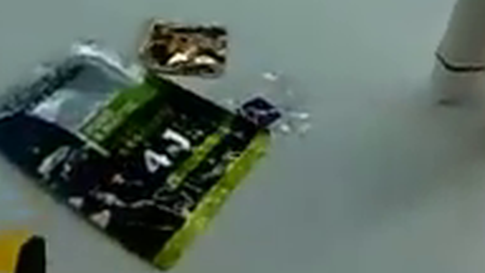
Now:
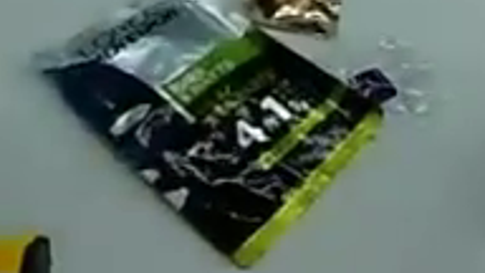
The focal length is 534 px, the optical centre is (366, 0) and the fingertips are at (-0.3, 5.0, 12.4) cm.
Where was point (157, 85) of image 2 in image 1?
[74, 128]
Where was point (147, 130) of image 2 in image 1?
[69, 167]
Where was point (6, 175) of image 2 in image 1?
out of view
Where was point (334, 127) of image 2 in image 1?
[228, 149]
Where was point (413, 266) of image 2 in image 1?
[309, 256]
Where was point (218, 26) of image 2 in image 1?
[120, 76]
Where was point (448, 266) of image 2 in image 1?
[341, 254]
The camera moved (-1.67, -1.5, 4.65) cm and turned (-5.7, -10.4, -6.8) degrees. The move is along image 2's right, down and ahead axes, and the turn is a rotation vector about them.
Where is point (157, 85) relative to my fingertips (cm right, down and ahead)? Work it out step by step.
Match in image 1: (74, 128)
Lens distortion: too large to triangulate
Depth by eye ≈ 26.3 cm
Right of the camera ≈ -11.0 cm
Down from the camera ≈ 4.4 cm
From the fingertips = (right, down, depth) - fingertips = (-11.0, 4.4, 26.3) - (-0.3, 5.0, 12.4) = (-10.7, -0.6, 13.9) cm
Is that point where the fingertips would close? no
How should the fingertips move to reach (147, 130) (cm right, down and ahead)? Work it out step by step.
Match in image 1: (69, 167)
Lens distortion: too large to triangulate
Depth by eye ≈ 24.0 cm
Right of the camera ≈ -10.7 cm
Down from the camera ≈ 6.3 cm
From the fingertips = (right, down, depth) - fingertips = (-10.7, 6.3, 24.0) - (-0.3, 5.0, 12.4) = (-10.4, 1.3, 11.6) cm
Is that point where the fingertips would close? no
